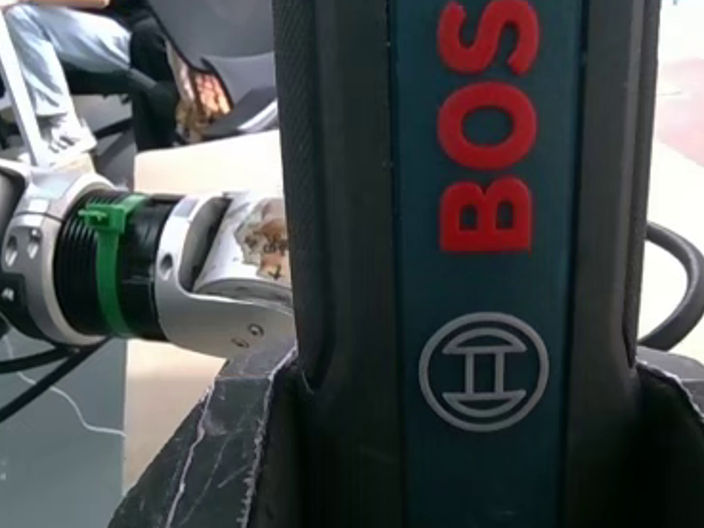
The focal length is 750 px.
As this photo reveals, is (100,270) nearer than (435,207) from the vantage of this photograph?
No

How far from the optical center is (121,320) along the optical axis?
283mm

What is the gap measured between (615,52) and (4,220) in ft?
0.89

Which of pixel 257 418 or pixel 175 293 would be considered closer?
pixel 257 418

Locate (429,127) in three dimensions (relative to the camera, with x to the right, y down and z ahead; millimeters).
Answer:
(6, -11, 61)

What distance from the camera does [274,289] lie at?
0.26m

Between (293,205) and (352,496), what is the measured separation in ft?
0.10

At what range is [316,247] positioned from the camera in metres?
0.07

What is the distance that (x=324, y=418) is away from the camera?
0.238 feet

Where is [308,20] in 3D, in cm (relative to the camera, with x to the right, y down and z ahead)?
(-0.3, -2.0, 6.3)

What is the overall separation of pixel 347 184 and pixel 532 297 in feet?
0.06

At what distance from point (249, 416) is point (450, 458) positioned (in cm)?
1.9

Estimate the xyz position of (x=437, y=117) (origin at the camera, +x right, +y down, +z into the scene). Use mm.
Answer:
(7, -12, 60)

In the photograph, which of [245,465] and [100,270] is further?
[100,270]

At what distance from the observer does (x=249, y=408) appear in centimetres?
7.0

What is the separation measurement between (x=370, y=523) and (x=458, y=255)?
0.03 m

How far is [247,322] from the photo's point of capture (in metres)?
0.27

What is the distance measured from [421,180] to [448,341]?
0.56 inches

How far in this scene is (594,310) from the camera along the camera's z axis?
2.54 inches

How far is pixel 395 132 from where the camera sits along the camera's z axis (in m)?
0.06

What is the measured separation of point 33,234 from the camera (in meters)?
0.28
